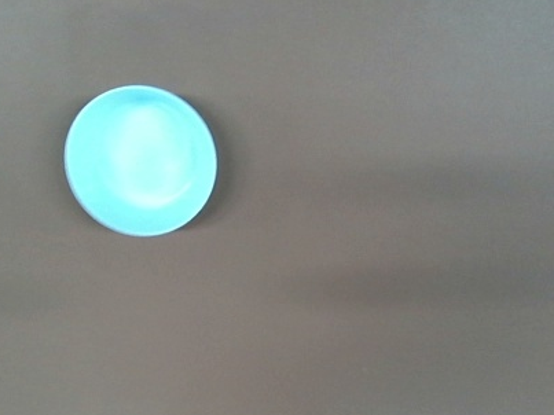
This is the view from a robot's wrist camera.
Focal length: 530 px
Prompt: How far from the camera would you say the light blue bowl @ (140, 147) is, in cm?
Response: Depth: 46 centimetres.

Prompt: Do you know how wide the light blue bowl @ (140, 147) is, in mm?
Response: Looks like 120 millimetres.

